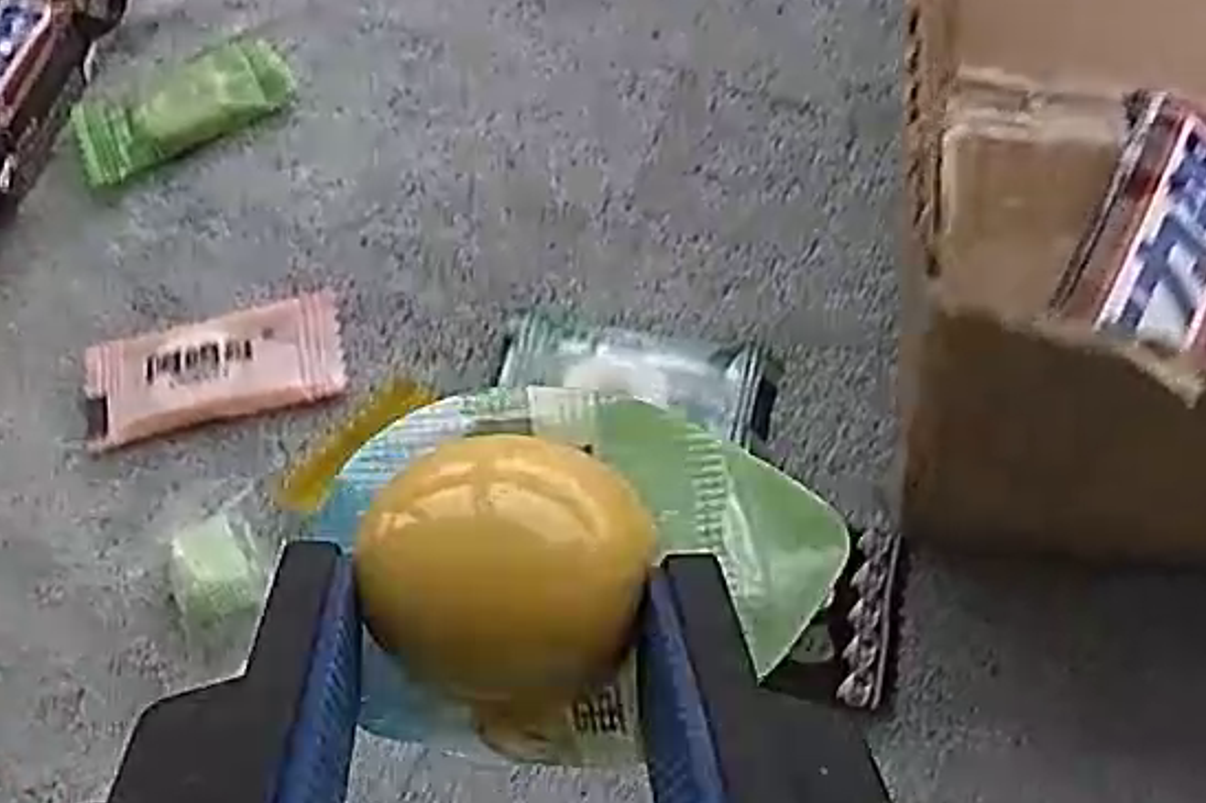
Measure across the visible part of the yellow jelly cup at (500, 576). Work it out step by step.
Physical span ≈ 2.7 cm
Edge pixels: (430, 705), (572, 444)
Apparent span = √((572 − 430)² + (705 − 444)²) = 297 px
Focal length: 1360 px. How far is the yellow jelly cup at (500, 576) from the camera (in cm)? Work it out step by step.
Distance = focal length × physical span / apparent span = 1360 × 2.7 / 297 = 12.4 cm
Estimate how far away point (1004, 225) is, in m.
0.226
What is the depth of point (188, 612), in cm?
20.9
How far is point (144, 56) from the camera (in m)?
0.301
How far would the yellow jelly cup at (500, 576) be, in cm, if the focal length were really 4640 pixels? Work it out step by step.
Distance = focal length × physical span / apparent span = 4640 × 2.7 / 297 = 42.2 cm
